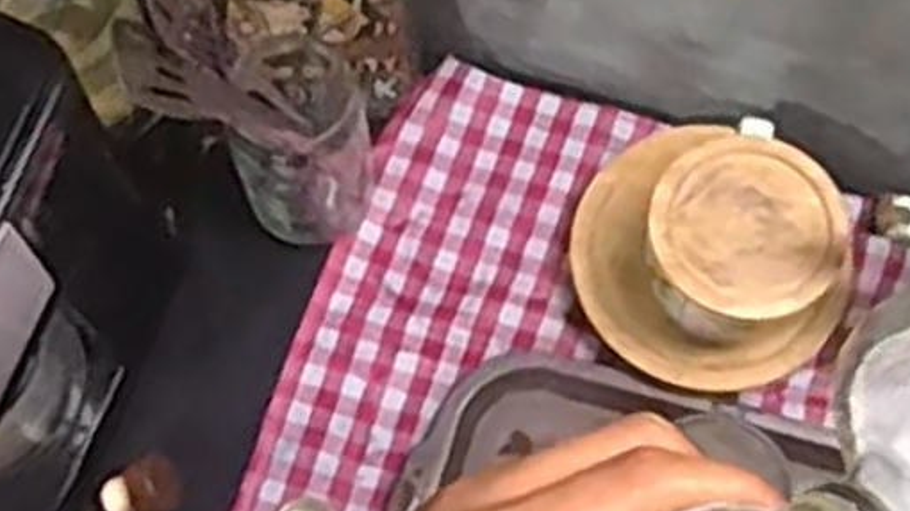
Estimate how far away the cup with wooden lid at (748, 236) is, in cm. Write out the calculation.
Opposite edges: (737, 131), (737, 340)
Physical size ≈ 11.2 cm
Size in the image = 340 − 131 = 209 px
Focal length ≈ 1410 px
Depth = focal length × physical size / size in the image = 1410 × 11.2 / 209 = 75.6 cm
